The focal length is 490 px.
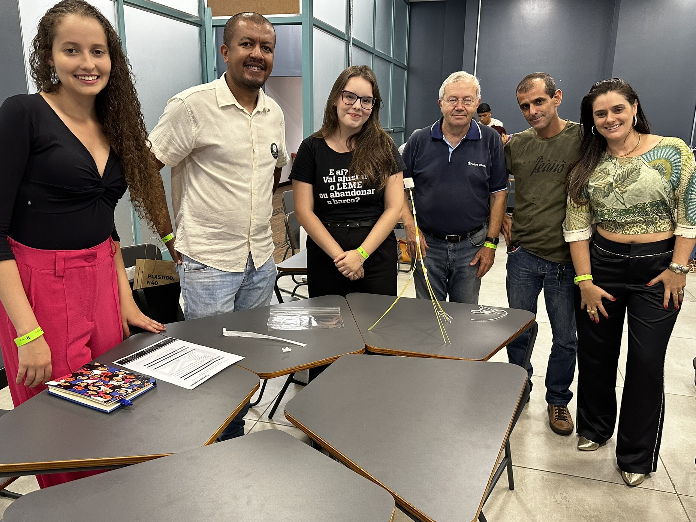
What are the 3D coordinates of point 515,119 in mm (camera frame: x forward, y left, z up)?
(8428, -2896, 2449)

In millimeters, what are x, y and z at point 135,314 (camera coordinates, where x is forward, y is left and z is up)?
(1620, 700, -177)

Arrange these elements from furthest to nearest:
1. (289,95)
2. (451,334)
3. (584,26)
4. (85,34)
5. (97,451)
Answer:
(289,95) → (584,26) → (451,334) → (85,34) → (97,451)

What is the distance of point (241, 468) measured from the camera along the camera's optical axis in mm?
1016

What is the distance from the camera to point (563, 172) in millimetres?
2106

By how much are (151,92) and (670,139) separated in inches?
154

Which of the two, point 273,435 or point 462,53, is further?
point 462,53

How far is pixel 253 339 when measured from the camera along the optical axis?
163 centimetres

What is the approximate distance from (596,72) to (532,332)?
25.6 ft

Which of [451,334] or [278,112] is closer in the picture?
[451,334]

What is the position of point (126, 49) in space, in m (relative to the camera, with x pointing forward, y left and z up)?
(3.87, 1.76, 1.68)

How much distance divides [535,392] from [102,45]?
2.64m

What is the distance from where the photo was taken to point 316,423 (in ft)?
3.94

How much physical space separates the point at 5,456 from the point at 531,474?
1.92 metres

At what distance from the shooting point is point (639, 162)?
5.85ft

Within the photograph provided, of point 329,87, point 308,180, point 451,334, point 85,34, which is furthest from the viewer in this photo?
point 329,87

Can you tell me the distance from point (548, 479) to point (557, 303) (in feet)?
2.50

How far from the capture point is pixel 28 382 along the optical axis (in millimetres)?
1303

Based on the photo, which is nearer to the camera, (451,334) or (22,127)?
(22,127)

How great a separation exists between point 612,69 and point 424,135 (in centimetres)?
687

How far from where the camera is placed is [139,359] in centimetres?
144

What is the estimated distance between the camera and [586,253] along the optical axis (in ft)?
6.46

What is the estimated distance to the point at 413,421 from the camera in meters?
1.19
